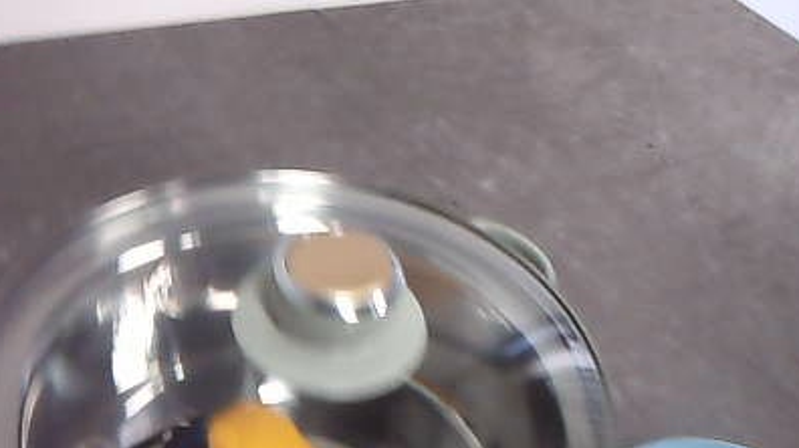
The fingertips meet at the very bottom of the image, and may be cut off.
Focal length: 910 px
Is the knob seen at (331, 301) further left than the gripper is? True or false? true
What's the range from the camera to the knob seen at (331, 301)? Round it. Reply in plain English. In this image, the depth of the knob seen at (331, 301) is roughly 12 inches.
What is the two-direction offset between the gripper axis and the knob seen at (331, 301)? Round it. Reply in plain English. To line the gripper up with the knob seen at (331, 301) in its own frame, it should move 3 inches left and 2 inches down.
